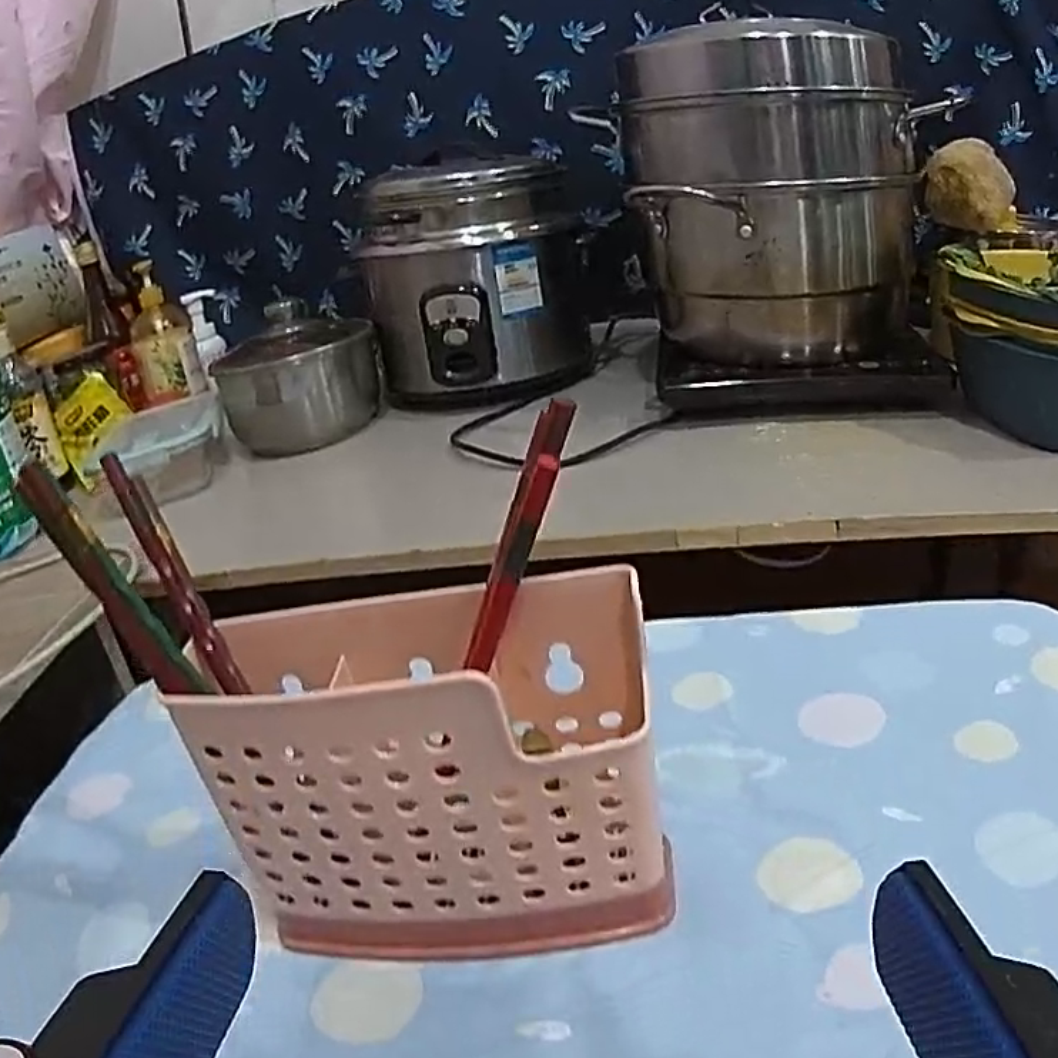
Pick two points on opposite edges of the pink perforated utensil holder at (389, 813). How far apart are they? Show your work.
True span ~ 15.8 cm
Edges: (395, 596), (444, 957)
Span in pixels = sqrt((444 - 395)**2 + (957 - 596)**2) = 364 px
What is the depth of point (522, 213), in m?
0.831
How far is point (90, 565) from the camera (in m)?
0.294
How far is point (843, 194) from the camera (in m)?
0.665
